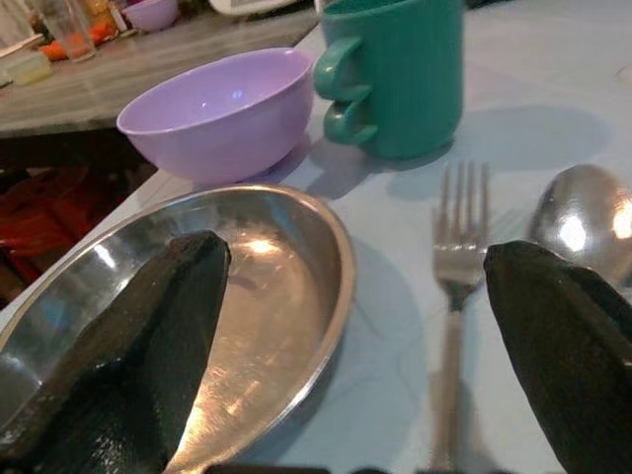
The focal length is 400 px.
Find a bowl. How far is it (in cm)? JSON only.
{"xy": [150, 15], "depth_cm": 93.8}
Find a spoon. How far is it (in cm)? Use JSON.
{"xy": [583, 216], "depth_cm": 15.7}
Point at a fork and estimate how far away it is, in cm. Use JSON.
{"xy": [459, 247], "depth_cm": 17.5}
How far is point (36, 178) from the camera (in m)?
1.108
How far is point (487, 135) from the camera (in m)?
0.258
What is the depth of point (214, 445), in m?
0.140
